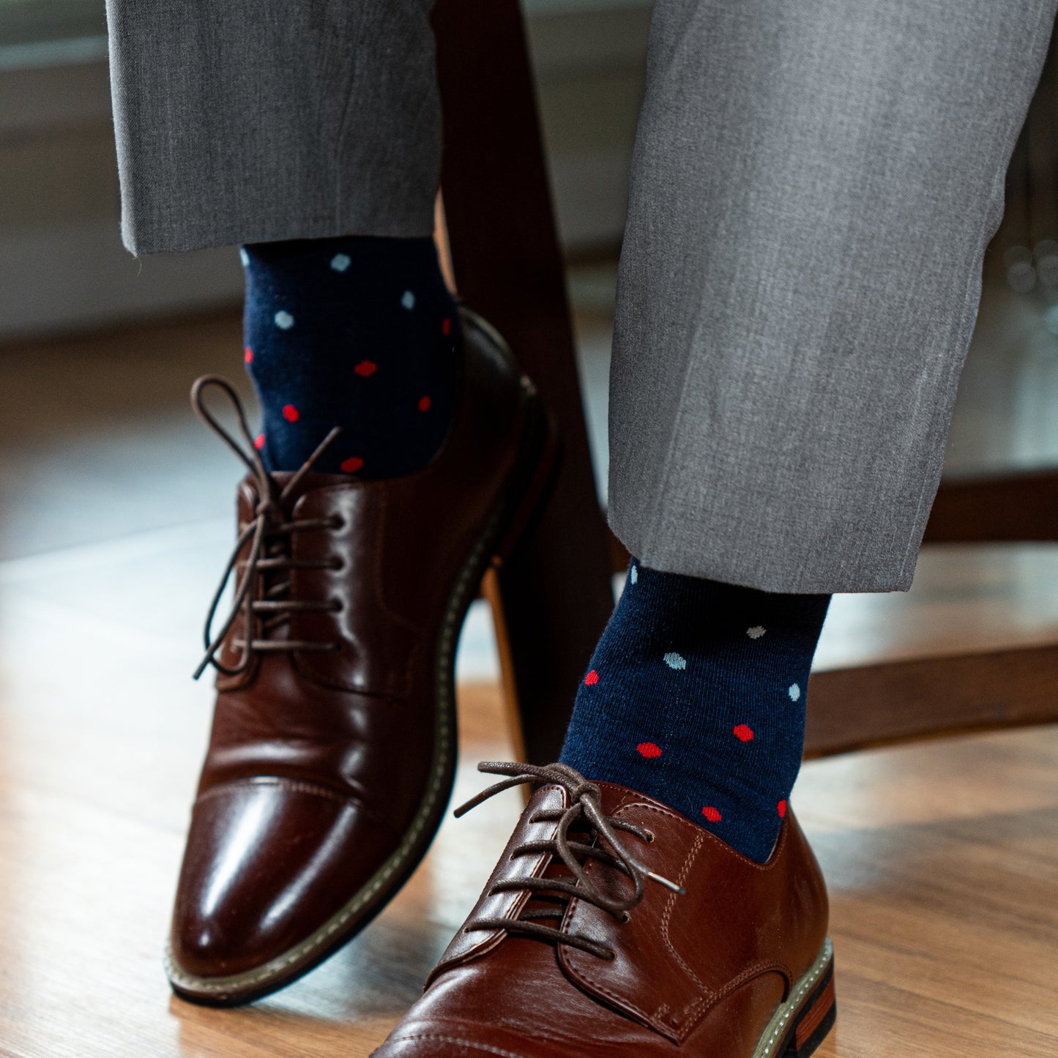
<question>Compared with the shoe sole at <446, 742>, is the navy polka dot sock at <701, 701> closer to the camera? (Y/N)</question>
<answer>Y</answer>
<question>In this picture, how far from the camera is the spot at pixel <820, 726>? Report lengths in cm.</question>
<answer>88.3 cm</answer>
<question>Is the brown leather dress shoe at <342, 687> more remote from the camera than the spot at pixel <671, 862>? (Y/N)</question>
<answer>Y</answer>
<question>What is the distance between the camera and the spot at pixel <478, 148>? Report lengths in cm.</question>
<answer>94.1 cm</answer>
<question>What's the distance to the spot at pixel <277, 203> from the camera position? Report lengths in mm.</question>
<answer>771 mm</answer>
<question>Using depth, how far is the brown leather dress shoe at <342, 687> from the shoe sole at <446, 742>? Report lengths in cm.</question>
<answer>5.3 cm</answer>
